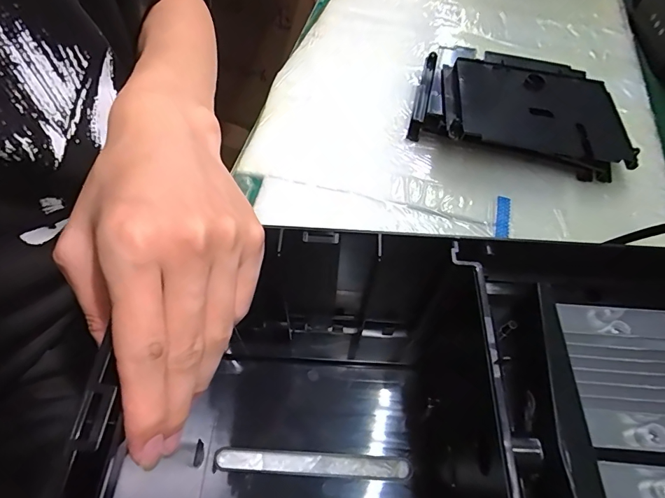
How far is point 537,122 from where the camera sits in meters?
0.411

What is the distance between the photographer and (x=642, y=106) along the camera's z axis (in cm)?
46.6

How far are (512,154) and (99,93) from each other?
35.9 cm

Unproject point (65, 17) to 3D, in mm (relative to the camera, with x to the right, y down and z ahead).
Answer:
(-133, -116, 206)

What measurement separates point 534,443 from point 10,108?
0.279 meters

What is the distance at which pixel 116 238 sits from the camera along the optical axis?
0.485ft

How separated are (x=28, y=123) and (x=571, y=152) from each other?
16.68 inches

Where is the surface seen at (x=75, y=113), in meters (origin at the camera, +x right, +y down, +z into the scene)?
(-0.140, -0.074, 0.225)

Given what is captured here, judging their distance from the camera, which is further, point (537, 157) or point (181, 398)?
point (537, 157)

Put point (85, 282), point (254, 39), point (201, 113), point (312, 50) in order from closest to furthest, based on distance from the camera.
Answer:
point (85, 282) < point (201, 113) < point (312, 50) < point (254, 39)

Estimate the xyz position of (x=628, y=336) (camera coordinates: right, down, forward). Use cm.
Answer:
(15.7, 4.7, 21.9)

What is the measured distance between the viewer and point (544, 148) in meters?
0.408

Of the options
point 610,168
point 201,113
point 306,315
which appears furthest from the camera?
point 610,168

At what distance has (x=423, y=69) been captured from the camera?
489 mm

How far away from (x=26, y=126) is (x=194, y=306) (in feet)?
0.420

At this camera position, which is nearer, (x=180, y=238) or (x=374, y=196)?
(x=180, y=238)

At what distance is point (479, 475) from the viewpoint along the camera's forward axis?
0.822ft

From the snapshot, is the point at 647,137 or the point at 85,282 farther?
the point at 647,137

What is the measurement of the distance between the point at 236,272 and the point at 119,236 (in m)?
0.050

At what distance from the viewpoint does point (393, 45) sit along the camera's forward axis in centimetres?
53.7

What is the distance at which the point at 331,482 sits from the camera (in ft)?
0.848

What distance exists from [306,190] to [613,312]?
27.2cm

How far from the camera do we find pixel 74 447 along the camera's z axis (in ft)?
0.479
